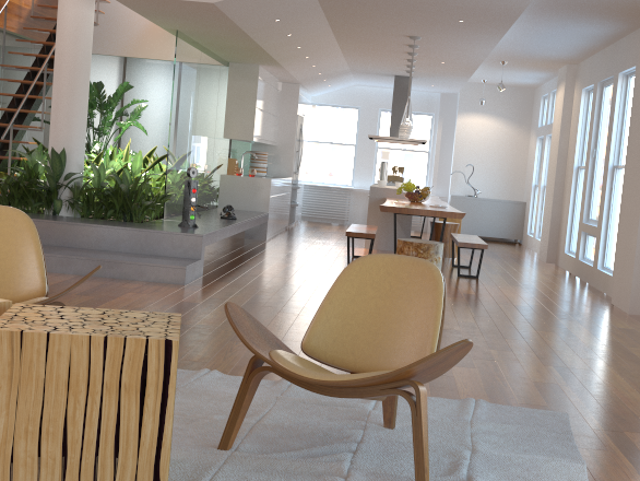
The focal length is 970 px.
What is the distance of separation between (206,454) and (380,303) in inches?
35.6

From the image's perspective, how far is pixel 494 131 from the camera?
55.5 feet

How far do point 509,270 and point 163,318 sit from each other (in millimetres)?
8780

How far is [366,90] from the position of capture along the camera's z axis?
1758 centimetres

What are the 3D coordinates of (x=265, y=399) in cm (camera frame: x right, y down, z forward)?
(-24, 71, 432)

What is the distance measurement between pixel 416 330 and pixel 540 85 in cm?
1323

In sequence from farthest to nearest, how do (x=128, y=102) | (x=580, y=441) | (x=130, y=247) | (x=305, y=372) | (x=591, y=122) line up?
(x=128, y=102) > (x=591, y=122) > (x=130, y=247) > (x=580, y=441) > (x=305, y=372)

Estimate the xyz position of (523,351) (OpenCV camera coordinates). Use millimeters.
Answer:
(1305, 710, 6147)

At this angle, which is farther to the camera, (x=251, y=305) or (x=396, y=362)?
(x=251, y=305)

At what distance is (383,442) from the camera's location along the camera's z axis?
380 centimetres

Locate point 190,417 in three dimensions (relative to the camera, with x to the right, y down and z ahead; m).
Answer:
(-0.52, 0.71, 3.95)

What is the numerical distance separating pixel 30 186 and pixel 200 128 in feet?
8.65

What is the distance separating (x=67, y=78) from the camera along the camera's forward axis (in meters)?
9.07

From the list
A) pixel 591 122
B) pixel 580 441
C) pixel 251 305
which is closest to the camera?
pixel 580 441

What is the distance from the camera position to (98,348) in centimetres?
287

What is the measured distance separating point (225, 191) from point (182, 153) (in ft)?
7.60

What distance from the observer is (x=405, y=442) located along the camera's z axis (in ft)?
12.6

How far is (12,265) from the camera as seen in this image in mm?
4627

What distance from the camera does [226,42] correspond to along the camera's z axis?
410 inches

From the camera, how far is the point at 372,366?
373cm

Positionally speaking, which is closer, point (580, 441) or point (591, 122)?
point (580, 441)

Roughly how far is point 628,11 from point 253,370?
652 centimetres

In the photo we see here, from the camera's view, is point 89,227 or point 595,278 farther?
point 595,278
